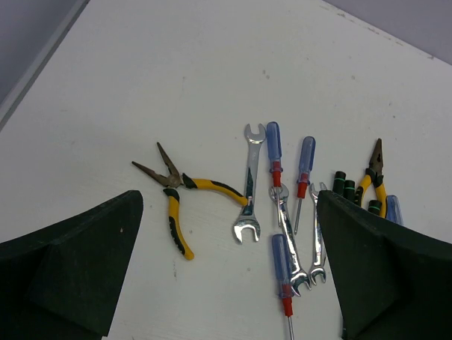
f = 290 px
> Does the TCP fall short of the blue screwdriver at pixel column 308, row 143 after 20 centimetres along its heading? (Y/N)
Y.
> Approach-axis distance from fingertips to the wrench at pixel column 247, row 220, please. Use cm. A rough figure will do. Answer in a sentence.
In the pointing direction, the distance still to close between the jaws and the wrench at pixel column 247, row 220 is 11 centimetres.
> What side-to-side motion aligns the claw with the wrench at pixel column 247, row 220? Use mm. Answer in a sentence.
The left/right displacement of the wrench at pixel column 247, row 220 relative to the tool tip is 16 millimetres right.
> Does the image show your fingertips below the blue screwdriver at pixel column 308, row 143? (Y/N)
Y.
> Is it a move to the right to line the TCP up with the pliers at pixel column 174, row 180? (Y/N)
N.
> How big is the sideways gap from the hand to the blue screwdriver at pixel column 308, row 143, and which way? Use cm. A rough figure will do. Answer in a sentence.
The side offset from the fingertips to the blue screwdriver at pixel column 308, row 143 works out to 12 centimetres right.
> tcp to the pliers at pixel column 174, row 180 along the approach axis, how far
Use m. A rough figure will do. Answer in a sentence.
The approach-axis offset between the TCP and the pliers at pixel column 174, row 180 is 0.14 metres.
